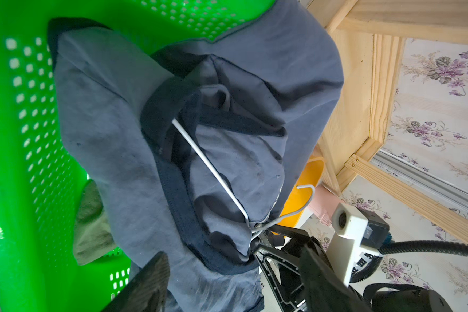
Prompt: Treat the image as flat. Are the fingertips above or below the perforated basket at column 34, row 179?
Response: below

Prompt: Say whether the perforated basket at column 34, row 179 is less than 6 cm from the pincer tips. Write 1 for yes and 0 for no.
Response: 0

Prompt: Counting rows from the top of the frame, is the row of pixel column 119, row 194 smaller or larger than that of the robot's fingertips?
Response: smaller

